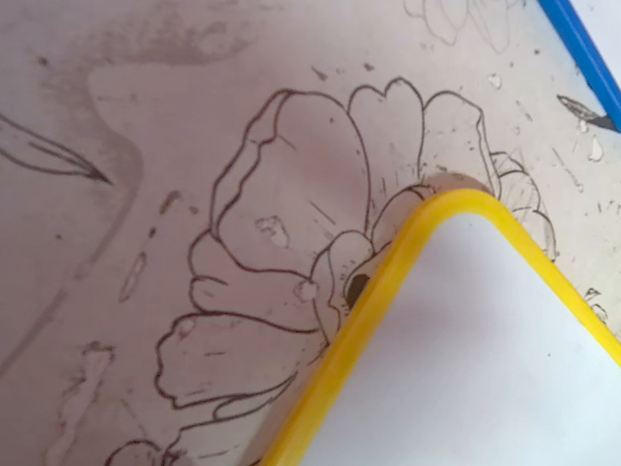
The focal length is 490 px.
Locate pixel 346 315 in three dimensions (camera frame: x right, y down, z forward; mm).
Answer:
(8, 17, 109)

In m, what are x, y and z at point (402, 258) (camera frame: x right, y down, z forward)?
(0.021, 0.005, 0.112)

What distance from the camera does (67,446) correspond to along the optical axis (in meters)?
0.091

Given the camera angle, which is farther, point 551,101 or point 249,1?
point 551,101

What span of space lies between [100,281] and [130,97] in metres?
0.029

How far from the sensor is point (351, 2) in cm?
10.5

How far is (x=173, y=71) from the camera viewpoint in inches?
3.70

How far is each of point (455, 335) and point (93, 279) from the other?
3.09 inches

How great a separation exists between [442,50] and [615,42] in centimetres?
6.5

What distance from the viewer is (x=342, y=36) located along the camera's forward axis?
0.105m

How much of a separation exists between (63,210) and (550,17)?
12.1cm

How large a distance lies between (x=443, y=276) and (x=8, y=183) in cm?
8.4

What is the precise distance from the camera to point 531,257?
0.418 ft

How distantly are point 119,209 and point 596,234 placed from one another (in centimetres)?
12.8

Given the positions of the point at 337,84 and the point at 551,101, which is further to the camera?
the point at 551,101

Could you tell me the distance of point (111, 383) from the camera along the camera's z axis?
0.306 feet

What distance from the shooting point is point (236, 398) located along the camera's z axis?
101mm

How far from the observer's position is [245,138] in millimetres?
99

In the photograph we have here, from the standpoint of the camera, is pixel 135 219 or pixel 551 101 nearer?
pixel 135 219

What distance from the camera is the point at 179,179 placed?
0.312 ft

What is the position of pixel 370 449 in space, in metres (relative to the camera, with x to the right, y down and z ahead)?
(0.014, 0.047, 0.113)
